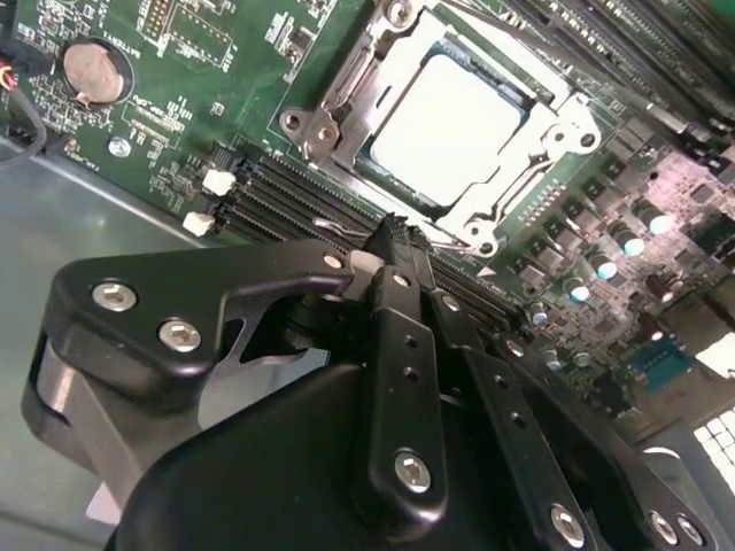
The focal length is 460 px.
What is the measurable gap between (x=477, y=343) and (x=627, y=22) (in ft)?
0.392

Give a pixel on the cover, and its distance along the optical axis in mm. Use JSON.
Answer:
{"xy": [551, 127], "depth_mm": 160}

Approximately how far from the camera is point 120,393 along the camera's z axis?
0.068 metres

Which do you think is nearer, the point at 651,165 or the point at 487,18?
the point at 487,18

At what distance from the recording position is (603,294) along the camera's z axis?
0.205 m

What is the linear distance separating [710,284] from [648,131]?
0.269 ft

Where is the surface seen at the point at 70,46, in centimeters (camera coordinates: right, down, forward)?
(-10.0, -7.7, 15.3)

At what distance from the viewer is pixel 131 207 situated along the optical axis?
0.184 m

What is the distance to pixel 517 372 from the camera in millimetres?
108

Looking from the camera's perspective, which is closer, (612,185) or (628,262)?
(612,185)

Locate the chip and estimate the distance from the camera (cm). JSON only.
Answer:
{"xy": [449, 125], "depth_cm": 16.0}

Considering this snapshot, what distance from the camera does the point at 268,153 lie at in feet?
0.578

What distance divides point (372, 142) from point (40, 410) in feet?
0.423

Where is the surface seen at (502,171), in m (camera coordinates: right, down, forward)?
(0.051, -0.038, 0.169)

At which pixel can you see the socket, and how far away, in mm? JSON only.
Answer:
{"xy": [307, 130], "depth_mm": 167}

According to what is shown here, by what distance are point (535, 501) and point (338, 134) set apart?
13.4 cm

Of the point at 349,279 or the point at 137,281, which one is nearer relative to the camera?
the point at 137,281

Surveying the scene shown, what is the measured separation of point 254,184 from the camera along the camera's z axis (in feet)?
0.585

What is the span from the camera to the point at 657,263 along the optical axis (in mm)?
195

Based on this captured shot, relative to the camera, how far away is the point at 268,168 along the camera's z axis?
0.176m
